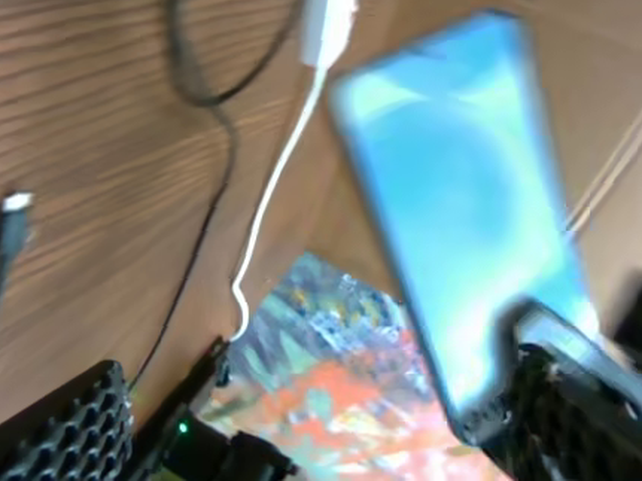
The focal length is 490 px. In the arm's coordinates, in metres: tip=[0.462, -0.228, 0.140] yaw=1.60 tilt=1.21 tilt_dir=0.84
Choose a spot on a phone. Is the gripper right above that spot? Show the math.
Phone: pixel (438, 109)
Spot straight below the gripper: left of the picture
Gap right in the picture ≈ 0.106 m
Gap up in the picture ≈ -0.039 m
Picture right, in the arm's axes = (cos(yaw), sin(yaw)) = (cos(1.60), sin(1.60)) = (-0.029, 1.000)
Picture up, in the arm's axes = (-sin(yaw), cos(yaw)) = (-1.000, -0.029)
Move = gap right * picture right + gap up * picture up = 0.106 * (-0.029, 1.000) + (-0.039) * (-1.000, -0.029) = (0.036, 0.107) m
New position = tip + move = (0.462, -0.228) + (0.036, 0.107) = (0.498, -0.121) m
Distance to move = sqrt(0.036^2 + 0.107^2) = 0.113 m
Lined up (within 0.02 m)? 0.113 >= 0.02, so no
